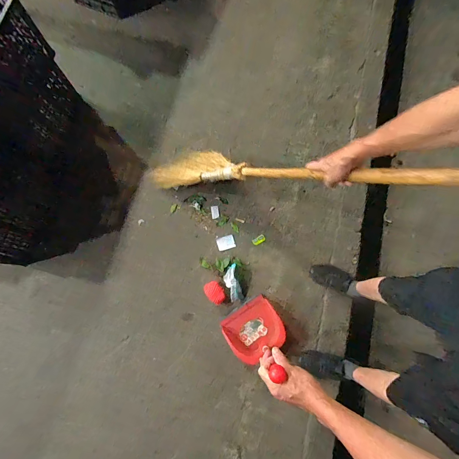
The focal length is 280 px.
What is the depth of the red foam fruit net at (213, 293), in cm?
131.6
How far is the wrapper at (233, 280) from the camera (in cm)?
131.2
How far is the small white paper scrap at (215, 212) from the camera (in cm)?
143.6
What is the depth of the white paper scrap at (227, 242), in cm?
138.5
